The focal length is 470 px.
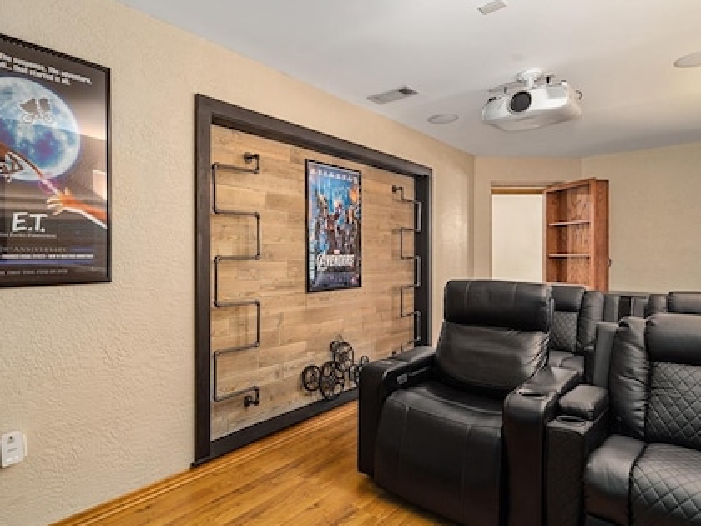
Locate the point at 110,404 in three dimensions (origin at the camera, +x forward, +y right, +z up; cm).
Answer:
(222, -119, -71)

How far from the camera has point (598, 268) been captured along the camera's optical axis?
5293 millimetres

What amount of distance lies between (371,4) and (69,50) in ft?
4.77

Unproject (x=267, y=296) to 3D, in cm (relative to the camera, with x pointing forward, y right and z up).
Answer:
(324, -59, -24)

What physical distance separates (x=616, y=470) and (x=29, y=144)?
2695 millimetres

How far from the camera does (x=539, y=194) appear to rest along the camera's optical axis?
22.4 ft

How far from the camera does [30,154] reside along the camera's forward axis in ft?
6.16

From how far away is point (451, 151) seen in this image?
5.35 m

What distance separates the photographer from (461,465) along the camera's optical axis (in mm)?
2167

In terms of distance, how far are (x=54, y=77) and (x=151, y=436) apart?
1826mm

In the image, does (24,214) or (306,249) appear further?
(306,249)

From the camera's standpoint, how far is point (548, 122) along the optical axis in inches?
124

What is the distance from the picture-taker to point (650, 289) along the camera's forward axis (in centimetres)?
581

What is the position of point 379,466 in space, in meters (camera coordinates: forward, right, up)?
(2.43, 0.14, -1.05)

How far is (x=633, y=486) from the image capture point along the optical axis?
1802 mm

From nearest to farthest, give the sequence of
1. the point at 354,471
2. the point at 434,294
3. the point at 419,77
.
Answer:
the point at 354,471 < the point at 419,77 < the point at 434,294

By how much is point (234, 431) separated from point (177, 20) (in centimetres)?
246

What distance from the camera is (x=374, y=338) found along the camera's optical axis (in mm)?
4348

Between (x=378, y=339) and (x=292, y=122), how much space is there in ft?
7.04

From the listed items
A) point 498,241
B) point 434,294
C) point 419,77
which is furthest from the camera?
point 498,241

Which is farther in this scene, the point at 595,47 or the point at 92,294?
the point at 595,47

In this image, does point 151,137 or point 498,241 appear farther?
point 498,241

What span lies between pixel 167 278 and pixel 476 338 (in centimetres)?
180
